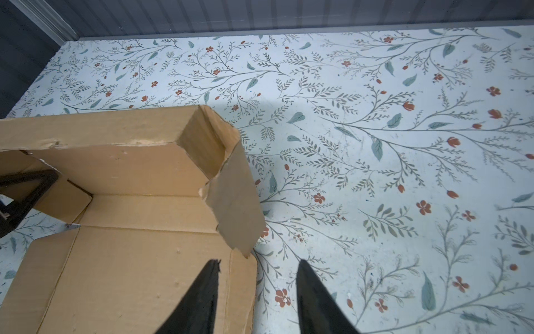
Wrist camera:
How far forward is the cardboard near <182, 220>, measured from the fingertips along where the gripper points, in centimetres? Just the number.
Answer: 15.2
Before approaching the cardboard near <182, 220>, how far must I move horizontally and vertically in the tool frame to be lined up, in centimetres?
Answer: 10.8 left; 11.0 down
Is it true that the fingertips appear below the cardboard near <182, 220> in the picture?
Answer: yes
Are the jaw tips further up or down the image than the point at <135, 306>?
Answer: up
